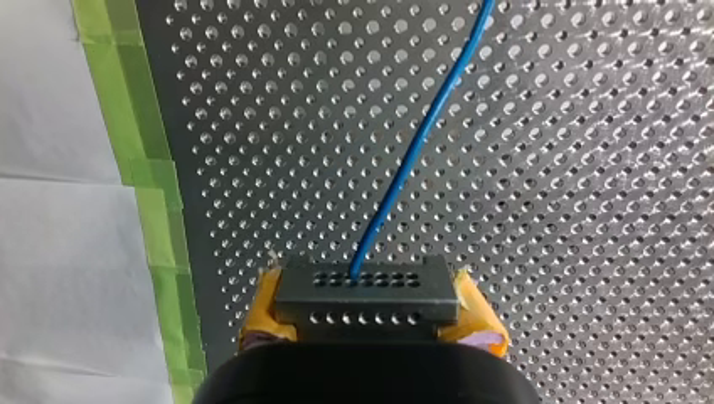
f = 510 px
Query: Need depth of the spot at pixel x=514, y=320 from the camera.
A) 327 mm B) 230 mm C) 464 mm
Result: C
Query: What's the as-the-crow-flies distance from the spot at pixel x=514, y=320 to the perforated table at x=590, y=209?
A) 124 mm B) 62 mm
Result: A
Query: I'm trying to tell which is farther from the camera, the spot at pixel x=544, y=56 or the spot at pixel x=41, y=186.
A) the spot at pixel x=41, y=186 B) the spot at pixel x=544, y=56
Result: A
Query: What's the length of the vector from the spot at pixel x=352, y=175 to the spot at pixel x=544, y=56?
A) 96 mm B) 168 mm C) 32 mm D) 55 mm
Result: B
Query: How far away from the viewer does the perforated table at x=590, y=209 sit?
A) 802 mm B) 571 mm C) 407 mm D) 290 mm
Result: C
